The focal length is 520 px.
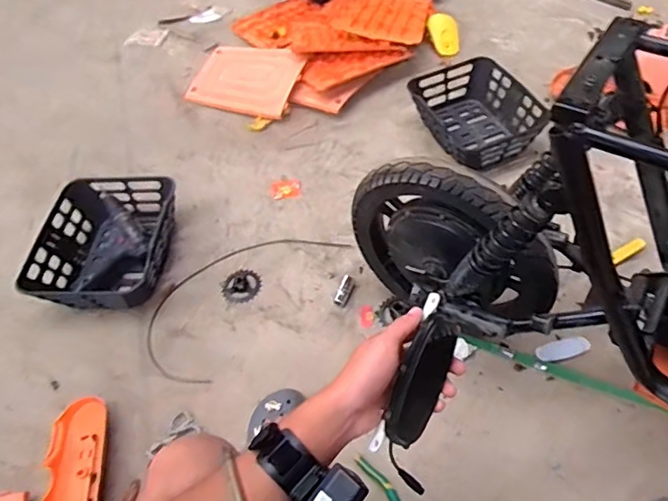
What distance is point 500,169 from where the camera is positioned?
1.32 metres

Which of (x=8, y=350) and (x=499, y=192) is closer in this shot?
(x=499, y=192)

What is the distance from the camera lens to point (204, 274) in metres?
1.21

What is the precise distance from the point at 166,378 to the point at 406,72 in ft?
3.61

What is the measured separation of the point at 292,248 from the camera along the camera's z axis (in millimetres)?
1227

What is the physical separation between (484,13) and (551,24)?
0.23 metres

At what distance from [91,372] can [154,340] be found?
130 mm

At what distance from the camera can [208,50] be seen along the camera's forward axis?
170.5 centimetres

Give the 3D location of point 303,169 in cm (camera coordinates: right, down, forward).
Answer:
(-7.9, -21.5, 137.9)

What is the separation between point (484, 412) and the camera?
942 mm

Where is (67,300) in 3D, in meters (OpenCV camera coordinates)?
(-0.561, 0.106, 1.146)

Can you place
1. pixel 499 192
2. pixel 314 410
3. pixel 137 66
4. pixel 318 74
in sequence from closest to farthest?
pixel 314 410 < pixel 499 192 < pixel 318 74 < pixel 137 66

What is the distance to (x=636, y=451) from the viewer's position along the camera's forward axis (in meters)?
0.86

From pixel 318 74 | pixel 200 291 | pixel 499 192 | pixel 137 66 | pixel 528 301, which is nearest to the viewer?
pixel 499 192

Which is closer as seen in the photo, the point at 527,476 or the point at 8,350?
the point at 527,476

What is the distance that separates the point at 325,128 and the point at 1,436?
1.01 m

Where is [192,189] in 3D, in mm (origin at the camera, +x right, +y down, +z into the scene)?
(-358, -155, 1354)

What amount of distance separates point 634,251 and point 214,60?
4.352 feet

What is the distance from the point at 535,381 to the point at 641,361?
1.084 ft

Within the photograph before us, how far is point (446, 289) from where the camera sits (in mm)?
801

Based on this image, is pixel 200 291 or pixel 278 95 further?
pixel 278 95

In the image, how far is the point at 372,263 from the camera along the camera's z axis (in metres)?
1.02

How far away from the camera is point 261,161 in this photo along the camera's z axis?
4.626ft
